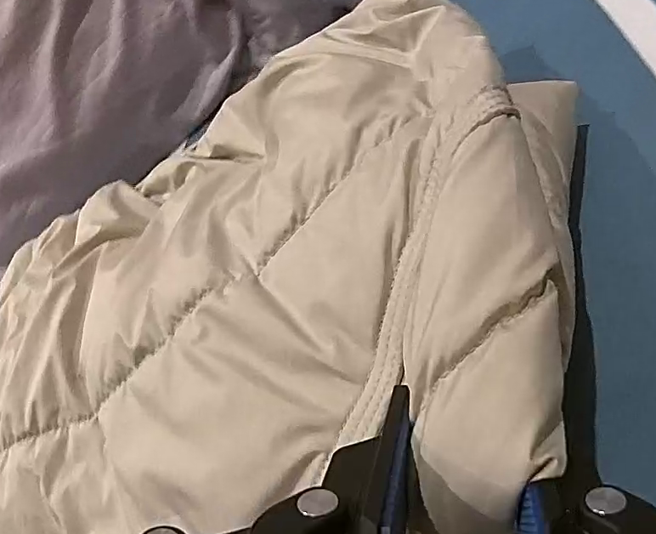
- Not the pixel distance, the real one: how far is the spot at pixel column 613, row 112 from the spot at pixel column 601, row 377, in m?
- 0.130 m
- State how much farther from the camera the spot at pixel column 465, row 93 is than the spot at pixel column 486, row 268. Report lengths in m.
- 0.043 m
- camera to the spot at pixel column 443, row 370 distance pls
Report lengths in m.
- 0.114 m
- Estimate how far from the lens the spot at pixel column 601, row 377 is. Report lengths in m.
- 0.157 m
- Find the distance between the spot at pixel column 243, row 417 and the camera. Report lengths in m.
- 0.161 m
